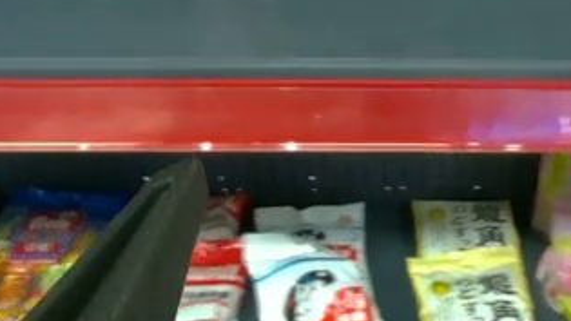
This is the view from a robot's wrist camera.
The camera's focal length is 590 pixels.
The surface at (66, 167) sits 780 millimetres from the camera.
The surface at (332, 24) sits 352 millimetres from the camera.
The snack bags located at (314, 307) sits 603 millimetres from the camera.
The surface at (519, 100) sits 298 millimetres from the camera.
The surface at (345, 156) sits 713 millimetres from the camera.
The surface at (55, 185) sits 806 millimetres from the camera.
